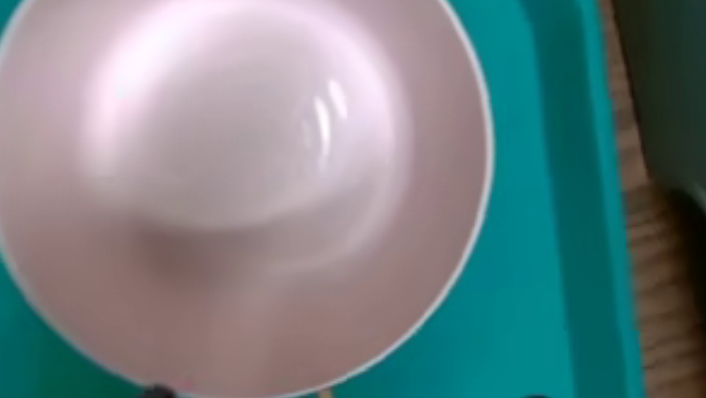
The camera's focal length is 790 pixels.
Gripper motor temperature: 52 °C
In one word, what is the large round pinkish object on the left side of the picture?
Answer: Bowl
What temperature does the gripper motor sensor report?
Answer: The gripper motor sensor reports 52 °C.
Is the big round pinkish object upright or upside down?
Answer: Upright
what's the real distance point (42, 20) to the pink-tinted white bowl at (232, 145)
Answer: About 6.2 centimetres, straight-line.
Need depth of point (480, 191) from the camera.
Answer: I'd estimate 18.5 centimetres.
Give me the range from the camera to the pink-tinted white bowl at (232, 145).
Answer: I'd say 21.9 centimetres.
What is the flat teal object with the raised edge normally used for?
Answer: It is normally used for carrying or holding things such as food and dishes.
